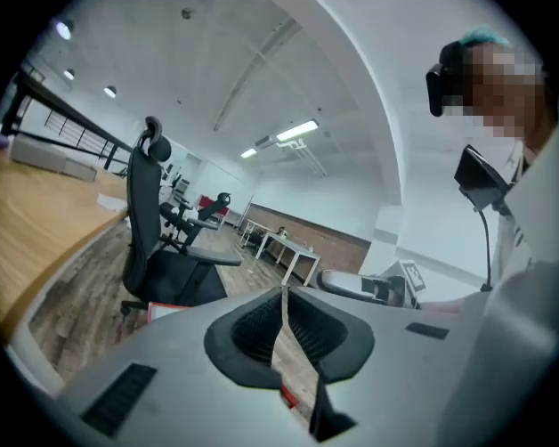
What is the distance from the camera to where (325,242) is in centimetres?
290.9

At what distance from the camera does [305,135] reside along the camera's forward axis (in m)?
2.892

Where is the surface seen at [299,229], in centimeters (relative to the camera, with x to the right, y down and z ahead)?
(53.7, 15.6, 357.7)

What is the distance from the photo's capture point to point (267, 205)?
15.900 ft

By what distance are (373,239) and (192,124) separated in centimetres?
692.6

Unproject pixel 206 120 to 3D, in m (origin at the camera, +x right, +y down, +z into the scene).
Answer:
(-2.949, -4.087, 4.216)

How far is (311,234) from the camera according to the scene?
325.2cm

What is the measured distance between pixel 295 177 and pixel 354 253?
304.4 centimetres

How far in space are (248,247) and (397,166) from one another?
374.8 centimetres

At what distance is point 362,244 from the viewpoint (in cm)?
230.3

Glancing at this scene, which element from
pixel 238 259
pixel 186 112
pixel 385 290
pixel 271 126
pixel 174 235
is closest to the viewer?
pixel 385 290

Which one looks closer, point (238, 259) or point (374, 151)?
point (238, 259)

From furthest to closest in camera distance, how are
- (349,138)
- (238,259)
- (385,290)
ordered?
(349,138) → (238,259) → (385,290)

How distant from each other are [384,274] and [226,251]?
2875 millimetres

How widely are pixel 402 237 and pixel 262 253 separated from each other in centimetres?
343.5

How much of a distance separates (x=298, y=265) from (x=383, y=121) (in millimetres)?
3055

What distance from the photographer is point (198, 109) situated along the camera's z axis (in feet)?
12.371

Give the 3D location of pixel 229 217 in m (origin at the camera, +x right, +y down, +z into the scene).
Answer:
(-2.163, -0.246, 5.608)

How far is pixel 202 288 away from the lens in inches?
25.29

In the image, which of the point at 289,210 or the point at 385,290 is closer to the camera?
the point at 385,290

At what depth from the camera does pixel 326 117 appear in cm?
219.6

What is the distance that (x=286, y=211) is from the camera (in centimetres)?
402.1

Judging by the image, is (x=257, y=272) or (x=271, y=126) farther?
(x=271, y=126)
